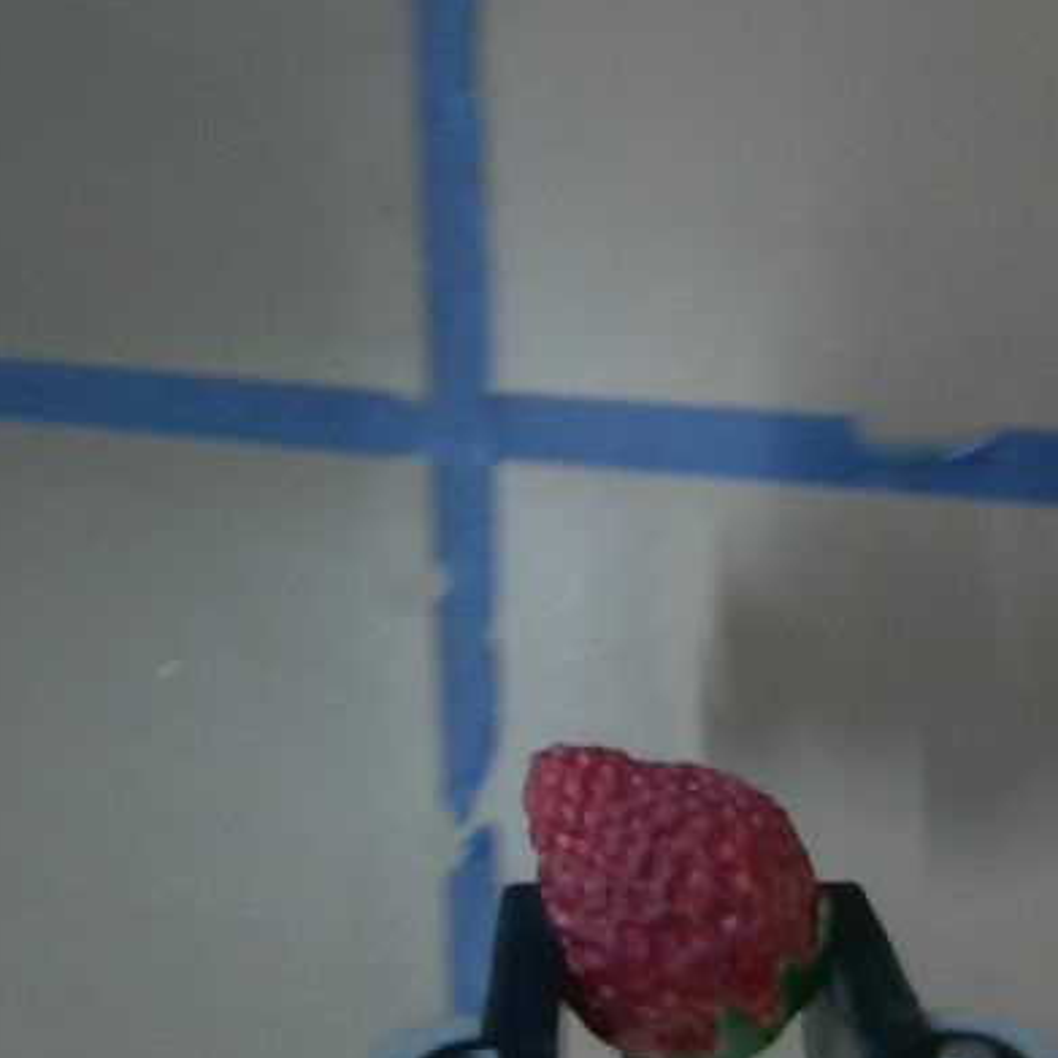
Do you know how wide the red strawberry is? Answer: 2.9 cm.
